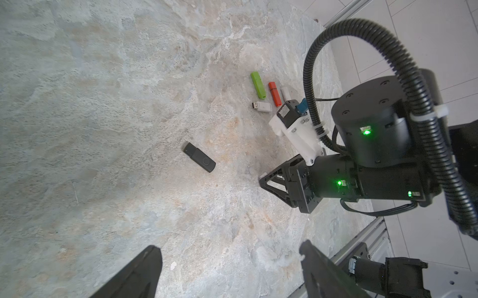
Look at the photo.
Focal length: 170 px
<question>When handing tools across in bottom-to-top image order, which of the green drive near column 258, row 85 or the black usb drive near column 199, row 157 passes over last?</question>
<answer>the green drive</answer>
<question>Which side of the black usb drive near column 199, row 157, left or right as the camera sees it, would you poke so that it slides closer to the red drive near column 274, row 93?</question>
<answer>left</answer>
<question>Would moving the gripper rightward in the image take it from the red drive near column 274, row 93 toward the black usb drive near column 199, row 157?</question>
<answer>no</answer>
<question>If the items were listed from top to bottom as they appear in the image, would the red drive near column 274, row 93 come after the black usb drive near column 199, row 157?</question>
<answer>no</answer>
